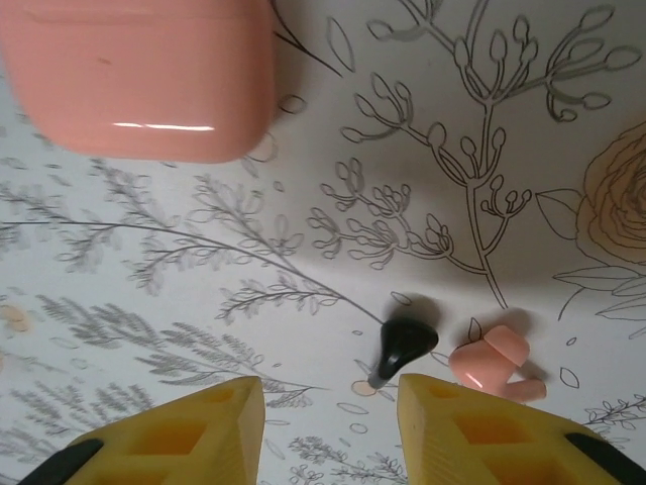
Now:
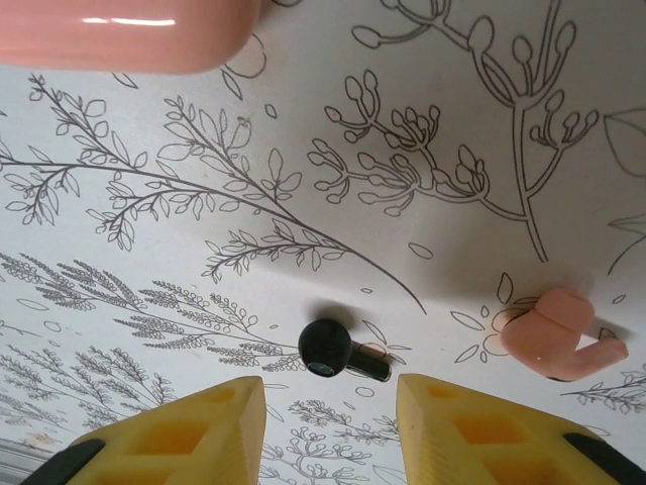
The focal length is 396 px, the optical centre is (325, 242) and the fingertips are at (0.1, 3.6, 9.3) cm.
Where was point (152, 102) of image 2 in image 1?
[186, 178]
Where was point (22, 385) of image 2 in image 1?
[42, 421]
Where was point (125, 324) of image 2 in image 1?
[145, 362]
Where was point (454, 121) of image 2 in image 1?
[421, 196]
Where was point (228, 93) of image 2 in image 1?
[246, 172]
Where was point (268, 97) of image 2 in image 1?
[277, 176]
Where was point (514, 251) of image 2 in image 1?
[479, 299]
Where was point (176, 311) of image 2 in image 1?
[191, 350]
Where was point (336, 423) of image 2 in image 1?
[333, 461]
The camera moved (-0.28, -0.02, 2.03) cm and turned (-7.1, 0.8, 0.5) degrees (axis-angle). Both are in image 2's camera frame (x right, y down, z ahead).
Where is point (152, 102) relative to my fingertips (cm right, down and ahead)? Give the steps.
Match in image 1: (186, 178)
Lens distortion: small
With the camera's turn undone = (186, 178) rotated by (7.1, -0.8, -0.5) degrees = (175, 127)
Parallax in y = 127 - 102 = 25 px
Pixels from centre = 127 - 242 = -115 px
Depth = (focal length · move down - pixels from centre · move ahead) / parallax = (396 · (-0.02) - (-115) · 2.03) / 25 = (-7.92 - (-233.45)) / 25 = 225.53 / 25 = 9.0 cm
Right of the camera = (x - centre x) · depth / focal length = (152 - 325) · 9.0 / 396 = -3.9 cm
Down from the camera = (y - centre y) · depth / focal length = (102 - 242) · 9.0 / 396 = -3.2 cm
Offset = (right, down, depth) - fingertips = (-3.9, -3.2, 9.0) - (0.1, 3.6, 9.3) = (-4.0, -6.8, -0.3) cm
Would the fingertips close on that exact spot? no
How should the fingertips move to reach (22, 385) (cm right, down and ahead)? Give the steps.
Match in image 1: (42, 421)
Lens distortion: small
With the camera's turn undone = (42, 421) rotated by (7.1, -0.8, -0.5) degrees = (48, 369)
Parallax in x = 48 - 22 = 26 px
Pixels from centre = 48 - 325 = -277 px
Depth = (focal length · move right - pixels from centre · move ahead) / parallax = (396 · (-0.28) - (-277) · 2.03) / 26 = (-110.88 - (-562.31)) / 26 = 451.43 / 26 = 17.4 cm
Right of the camera ≈ -13.6 cm
Down from the camera ≈ 6.4 cm
Offset = (right, down, depth) - fingertips = (-13.6, 6.4, 17.4) - (0.1, 3.6, 9.3) = (-13.7, 2.8, 8.1) cm
Would the fingertips close on that exact spot? no
